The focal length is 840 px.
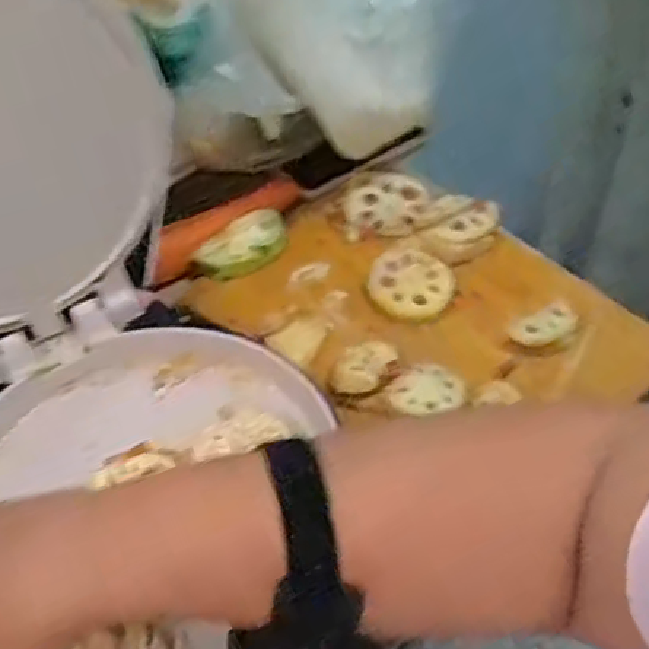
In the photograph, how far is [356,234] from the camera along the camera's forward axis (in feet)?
2.518

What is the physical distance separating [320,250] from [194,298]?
0.120 metres

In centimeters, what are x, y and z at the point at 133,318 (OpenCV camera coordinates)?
(-15.0, -0.4, 67.3)

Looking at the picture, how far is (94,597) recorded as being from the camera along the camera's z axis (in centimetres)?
34.2

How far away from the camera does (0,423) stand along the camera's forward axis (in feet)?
2.050

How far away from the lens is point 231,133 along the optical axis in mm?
714

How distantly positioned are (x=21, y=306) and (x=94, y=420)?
0.331 feet

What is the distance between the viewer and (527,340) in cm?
67.4

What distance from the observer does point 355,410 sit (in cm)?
64.4

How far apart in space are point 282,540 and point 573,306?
44.1 cm

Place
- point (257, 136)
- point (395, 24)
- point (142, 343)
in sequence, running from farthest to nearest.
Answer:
point (257, 136), point (142, 343), point (395, 24)

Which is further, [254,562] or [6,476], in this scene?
[6,476]

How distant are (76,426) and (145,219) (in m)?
0.166

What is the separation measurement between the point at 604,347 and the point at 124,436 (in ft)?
1.261

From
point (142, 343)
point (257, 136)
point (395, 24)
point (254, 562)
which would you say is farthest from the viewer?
point (257, 136)

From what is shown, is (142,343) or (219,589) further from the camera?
(142,343)

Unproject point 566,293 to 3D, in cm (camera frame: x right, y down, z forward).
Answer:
(21.1, -2.7, 72.6)

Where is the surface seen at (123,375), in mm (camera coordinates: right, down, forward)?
(-155, 40, 659)

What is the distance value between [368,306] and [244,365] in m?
0.140

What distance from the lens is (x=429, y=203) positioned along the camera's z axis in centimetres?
77.6

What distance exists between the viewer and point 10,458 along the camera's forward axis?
0.615 meters

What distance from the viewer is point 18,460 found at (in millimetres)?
615
